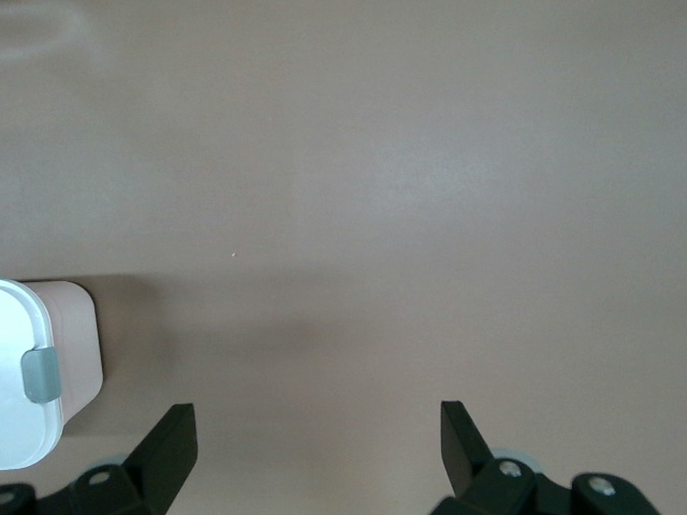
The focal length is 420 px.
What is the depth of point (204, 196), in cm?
62.2
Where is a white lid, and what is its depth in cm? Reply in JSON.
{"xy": [29, 372], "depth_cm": 48.4}
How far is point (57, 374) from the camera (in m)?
0.508
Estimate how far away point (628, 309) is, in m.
0.620
